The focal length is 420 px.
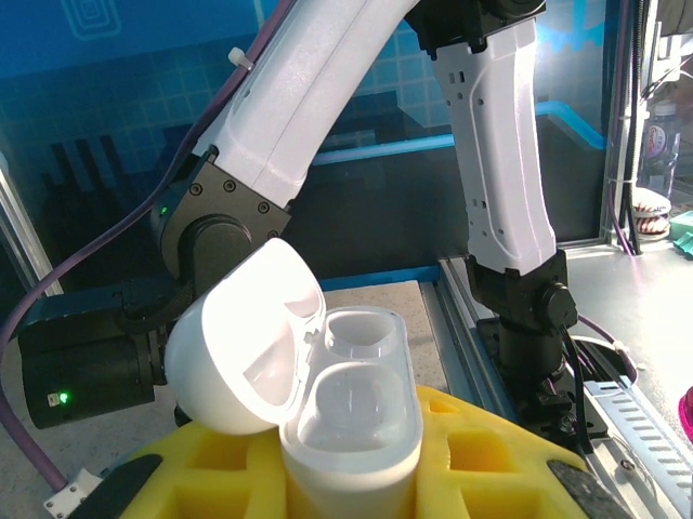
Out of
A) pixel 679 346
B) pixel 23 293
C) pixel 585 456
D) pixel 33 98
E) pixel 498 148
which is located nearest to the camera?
pixel 498 148

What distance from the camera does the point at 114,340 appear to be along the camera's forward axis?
22.8 centimetres

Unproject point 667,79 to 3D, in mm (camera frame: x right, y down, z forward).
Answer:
(462, -258, 600)

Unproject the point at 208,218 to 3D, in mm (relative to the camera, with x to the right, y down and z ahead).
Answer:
(-72, -21, 219)

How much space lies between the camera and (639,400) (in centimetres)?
39.7

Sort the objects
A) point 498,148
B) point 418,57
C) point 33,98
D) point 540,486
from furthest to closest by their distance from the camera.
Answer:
point 33,98 → point 418,57 → point 498,148 → point 540,486

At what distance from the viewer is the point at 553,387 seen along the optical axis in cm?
41.7

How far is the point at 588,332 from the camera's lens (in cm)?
50.8

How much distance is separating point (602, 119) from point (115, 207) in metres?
0.818

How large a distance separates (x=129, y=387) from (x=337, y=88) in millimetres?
205

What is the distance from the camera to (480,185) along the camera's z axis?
13.67 inches

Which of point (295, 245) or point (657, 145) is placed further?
point (657, 145)

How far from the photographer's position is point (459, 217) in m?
0.716

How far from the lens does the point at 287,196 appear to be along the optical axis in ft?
0.797

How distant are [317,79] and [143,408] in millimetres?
446

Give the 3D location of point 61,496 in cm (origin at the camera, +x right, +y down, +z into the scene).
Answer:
(-16.1, 13.4, 23.5)

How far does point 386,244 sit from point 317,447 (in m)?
0.685

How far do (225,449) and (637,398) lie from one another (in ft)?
1.494

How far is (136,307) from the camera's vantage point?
0.227 m

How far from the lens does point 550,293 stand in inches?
14.62

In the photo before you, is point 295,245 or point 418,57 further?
point 295,245

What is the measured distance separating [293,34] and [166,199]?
115 millimetres

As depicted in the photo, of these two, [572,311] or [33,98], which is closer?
[572,311]
